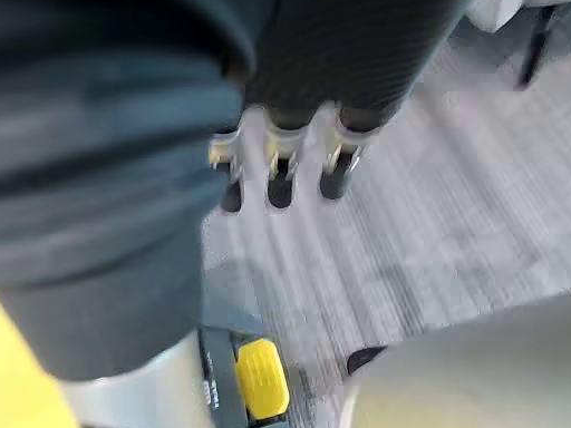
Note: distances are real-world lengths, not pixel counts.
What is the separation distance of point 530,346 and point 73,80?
113mm

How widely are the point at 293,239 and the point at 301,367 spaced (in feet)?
0.751

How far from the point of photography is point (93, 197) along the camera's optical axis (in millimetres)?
45

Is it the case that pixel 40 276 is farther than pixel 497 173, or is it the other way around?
pixel 497 173

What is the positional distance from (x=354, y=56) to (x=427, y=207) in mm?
587

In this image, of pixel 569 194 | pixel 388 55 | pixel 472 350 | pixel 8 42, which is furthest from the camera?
pixel 569 194

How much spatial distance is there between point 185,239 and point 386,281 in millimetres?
562

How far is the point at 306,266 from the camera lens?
62.5cm

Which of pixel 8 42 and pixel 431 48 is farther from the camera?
pixel 431 48

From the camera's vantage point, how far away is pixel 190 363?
0.067m

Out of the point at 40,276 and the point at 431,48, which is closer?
the point at 40,276

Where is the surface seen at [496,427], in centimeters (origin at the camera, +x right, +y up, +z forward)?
(4.9, -5.0, 8.1)

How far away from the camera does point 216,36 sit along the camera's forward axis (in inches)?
1.87

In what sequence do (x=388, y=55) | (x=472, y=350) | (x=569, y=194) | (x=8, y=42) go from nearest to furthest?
(x=8, y=42)
(x=388, y=55)
(x=472, y=350)
(x=569, y=194)

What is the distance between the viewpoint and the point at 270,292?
0.624 m

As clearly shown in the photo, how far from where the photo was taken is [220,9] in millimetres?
44

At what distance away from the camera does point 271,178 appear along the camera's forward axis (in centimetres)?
16.4

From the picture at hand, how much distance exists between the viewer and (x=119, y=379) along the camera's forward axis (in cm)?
5.7

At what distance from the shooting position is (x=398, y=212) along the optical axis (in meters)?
0.619

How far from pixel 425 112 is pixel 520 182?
20.4 cm

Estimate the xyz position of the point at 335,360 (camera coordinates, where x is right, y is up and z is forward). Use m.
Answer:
(0.080, -0.241, 0.551)

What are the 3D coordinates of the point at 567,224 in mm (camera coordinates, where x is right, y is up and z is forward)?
(420, -17, 545)

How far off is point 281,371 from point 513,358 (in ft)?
1.639
